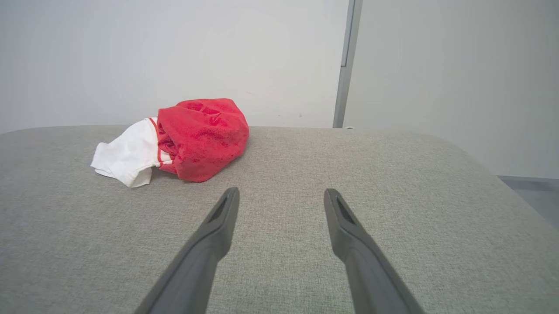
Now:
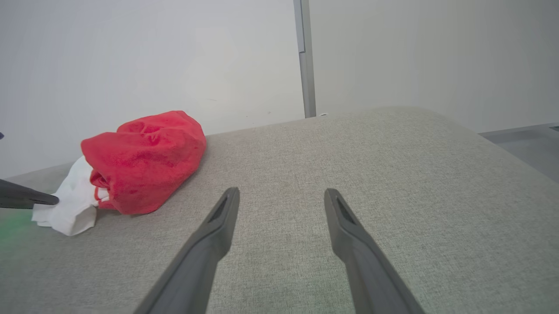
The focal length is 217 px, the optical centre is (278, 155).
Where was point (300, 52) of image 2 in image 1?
[341, 66]
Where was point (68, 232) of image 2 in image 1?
[129, 183]
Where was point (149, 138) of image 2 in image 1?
[210, 118]
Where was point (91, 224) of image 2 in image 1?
[147, 181]
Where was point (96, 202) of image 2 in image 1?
[158, 163]
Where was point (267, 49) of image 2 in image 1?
[311, 57]
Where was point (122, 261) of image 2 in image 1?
[177, 216]
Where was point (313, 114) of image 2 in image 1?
[340, 126]
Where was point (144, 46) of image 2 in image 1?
[201, 32]
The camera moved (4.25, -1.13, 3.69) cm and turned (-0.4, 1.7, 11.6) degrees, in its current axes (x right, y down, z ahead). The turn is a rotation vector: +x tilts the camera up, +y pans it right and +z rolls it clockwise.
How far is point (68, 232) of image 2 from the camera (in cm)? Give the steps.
Same point in image 1: (129, 183)
Lens distortion: too large to triangulate
Estimated depth ≈ 21.4 cm
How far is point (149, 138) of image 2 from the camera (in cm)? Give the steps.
Same point in image 1: (210, 118)
Lens distortion: small
With the camera's turn undone = (210, 118) rotated by (0.4, -1.7, -11.6) degrees = (197, 131)
Shift in x = 197 - 149 = 48 px
Pixels from centre = 197 - 278 = -81 px
Depth = (focal length * move right - pixels from centre * move ahead) / shift = (217 * 4.25 - (-81) * 3.69) / 48 = (922.25 - (-298.89)) / 48 = 1221.14 / 48 = 25.4 cm
